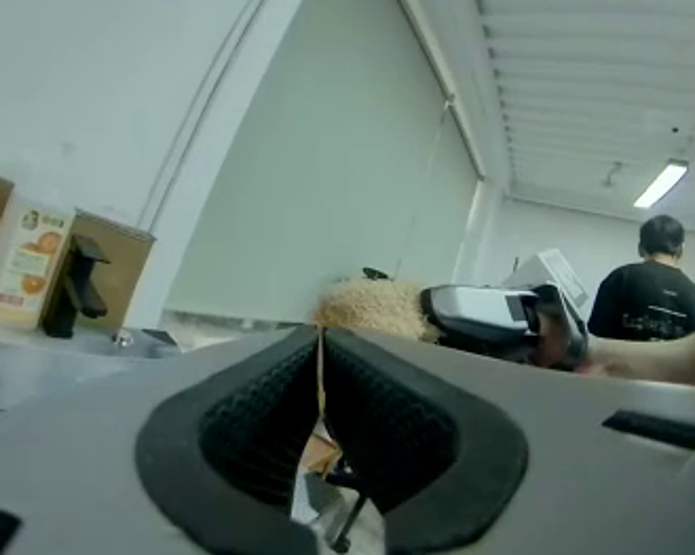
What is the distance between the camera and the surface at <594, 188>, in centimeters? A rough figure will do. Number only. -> 366
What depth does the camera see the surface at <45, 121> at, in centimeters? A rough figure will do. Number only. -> 36
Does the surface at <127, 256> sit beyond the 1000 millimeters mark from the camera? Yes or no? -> no
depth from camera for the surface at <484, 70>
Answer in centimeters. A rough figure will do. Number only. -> 216
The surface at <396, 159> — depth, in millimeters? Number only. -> 1905
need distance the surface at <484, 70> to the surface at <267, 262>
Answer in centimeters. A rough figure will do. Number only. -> 237
